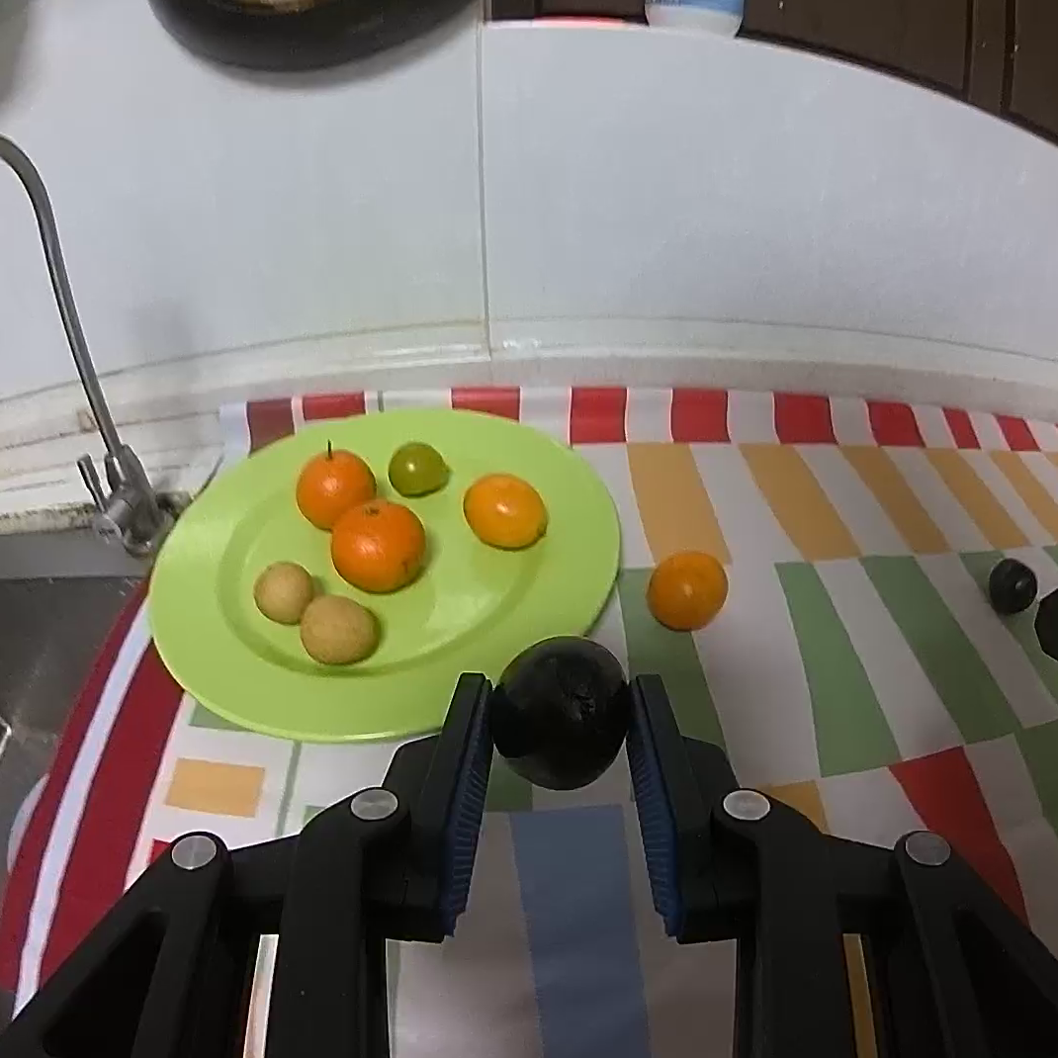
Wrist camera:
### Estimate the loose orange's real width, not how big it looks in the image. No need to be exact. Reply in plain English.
About 3cm across.

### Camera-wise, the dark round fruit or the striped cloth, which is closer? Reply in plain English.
The dark round fruit is closer.

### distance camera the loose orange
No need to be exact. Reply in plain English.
Its depth is about 23cm.

